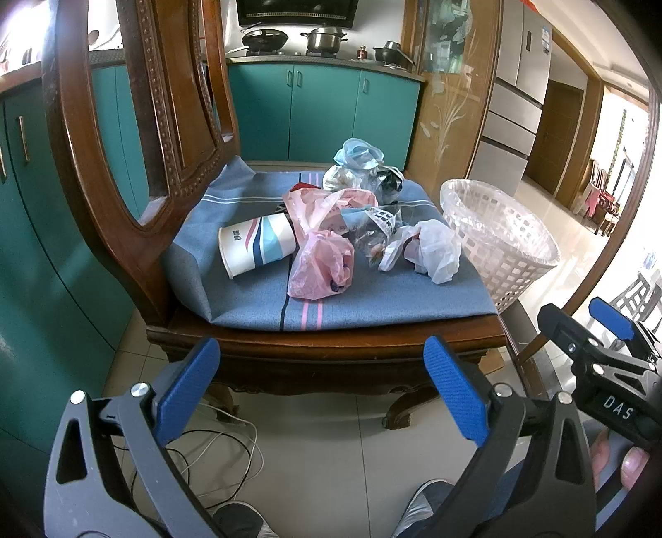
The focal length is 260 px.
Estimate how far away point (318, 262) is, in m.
0.242
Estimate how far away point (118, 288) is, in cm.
59.2
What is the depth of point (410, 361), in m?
0.258
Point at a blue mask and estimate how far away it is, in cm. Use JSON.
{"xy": [358, 159], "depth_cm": 36.9}
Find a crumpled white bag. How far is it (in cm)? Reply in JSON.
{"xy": [438, 248], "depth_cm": 26.3}
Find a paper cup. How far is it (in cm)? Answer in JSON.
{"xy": [254, 244], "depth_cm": 27.6}
